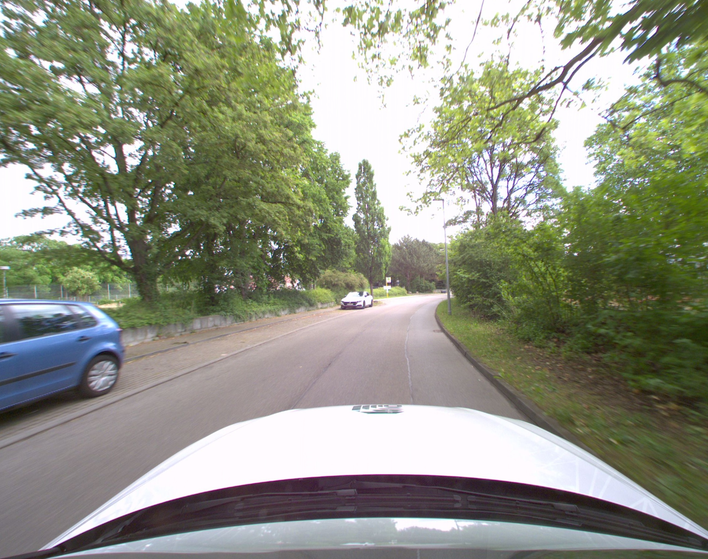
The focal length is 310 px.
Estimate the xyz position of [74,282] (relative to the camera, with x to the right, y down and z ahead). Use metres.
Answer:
(-39.60, 0.53, 46.29)

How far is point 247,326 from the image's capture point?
12748 mm

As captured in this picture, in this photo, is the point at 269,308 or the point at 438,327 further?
the point at 269,308

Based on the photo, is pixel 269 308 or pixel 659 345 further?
pixel 269 308

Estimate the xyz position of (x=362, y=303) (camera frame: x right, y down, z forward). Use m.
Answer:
(0.78, 1.90, 23.99)

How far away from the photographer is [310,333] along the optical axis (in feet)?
36.2

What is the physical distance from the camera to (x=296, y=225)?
1216 cm

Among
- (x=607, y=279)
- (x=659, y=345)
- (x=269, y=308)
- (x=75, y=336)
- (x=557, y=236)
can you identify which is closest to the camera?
(x=659, y=345)

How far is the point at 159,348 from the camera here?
26.9 ft

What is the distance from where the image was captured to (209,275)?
13.5m

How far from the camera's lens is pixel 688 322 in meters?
3.40

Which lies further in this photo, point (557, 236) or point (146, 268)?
point (146, 268)

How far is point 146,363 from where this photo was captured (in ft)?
22.0

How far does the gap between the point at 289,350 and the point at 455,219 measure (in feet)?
40.8

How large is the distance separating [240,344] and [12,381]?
5.28 metres

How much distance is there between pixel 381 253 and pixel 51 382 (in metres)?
28.4

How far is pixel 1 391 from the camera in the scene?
3.52 m

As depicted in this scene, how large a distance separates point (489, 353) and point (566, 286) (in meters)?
2.79

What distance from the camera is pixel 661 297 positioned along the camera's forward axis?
4345mm

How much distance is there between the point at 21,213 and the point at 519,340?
1365cm

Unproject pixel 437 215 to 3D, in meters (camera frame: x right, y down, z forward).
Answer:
(2.85, -2.15, 10.31)

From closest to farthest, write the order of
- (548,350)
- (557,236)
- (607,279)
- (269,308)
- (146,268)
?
(607,279) → (548,350) → (557,236) → (146,268) → (269,308)

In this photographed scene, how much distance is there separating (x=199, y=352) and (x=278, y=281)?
1820cm
